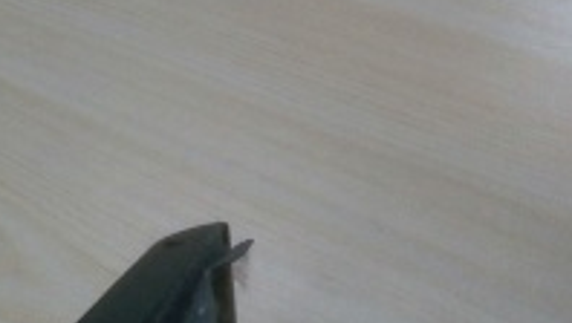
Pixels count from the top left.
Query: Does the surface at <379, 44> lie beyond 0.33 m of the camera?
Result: no
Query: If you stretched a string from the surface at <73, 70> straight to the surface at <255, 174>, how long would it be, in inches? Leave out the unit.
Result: 3
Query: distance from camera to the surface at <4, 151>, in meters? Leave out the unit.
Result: 0.20
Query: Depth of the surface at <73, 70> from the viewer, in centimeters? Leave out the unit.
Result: 21
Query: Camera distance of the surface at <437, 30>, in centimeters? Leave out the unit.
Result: 20
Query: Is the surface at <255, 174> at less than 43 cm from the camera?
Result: yes
